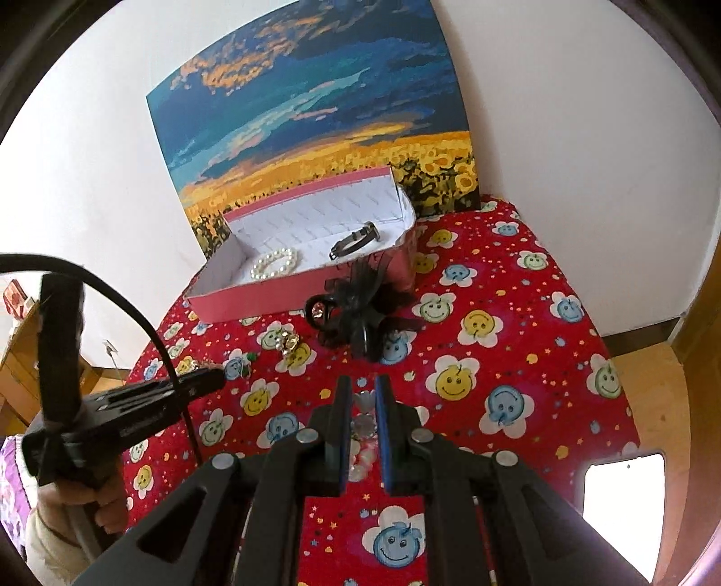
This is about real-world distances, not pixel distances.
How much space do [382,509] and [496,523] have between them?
110 millimetres

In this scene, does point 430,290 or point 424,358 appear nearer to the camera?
point 424,358

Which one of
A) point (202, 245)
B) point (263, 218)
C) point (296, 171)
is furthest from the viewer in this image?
point (202, 245)

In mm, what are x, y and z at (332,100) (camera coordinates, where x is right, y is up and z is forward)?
(-40, 290, 296)

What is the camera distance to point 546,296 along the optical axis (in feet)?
0.693

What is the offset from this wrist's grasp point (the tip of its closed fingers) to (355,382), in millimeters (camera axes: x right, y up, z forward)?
(-6, -19, 83)

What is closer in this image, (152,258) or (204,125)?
(204,125)

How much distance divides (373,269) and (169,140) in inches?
17.95

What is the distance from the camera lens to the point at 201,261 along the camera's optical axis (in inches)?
22.05

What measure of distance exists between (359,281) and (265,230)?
26.4 cm

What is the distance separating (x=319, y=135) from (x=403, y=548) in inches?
17.66

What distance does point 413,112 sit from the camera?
0.966 ft

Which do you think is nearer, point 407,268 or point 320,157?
point 407,268

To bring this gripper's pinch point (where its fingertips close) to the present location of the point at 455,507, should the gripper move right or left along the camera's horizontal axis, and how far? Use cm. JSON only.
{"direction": "right", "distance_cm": 1.9}

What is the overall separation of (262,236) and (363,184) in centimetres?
19.0

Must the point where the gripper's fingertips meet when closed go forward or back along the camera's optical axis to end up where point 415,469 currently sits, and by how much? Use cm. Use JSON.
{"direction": "back", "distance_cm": 6.2}

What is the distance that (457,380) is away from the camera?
0.188 meters

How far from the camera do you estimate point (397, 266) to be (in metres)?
0.251

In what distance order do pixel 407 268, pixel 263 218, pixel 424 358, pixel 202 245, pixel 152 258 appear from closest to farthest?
pixel 424 358 → pixel 407 268 → pixel 263 218 → pixel 202 245 → pixel 152 258

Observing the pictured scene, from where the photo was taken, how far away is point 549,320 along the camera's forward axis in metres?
0.193

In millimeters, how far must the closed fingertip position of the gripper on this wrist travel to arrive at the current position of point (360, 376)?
87

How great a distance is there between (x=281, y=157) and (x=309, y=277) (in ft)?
0.754

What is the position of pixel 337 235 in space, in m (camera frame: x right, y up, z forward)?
(-0.036, 0.116, 0.405)

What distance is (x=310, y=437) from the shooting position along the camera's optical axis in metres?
0.076

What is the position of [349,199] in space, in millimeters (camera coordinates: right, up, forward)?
(-18, 160, 369)

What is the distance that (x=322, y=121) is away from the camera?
31.6cm

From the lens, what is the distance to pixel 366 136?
325 mm
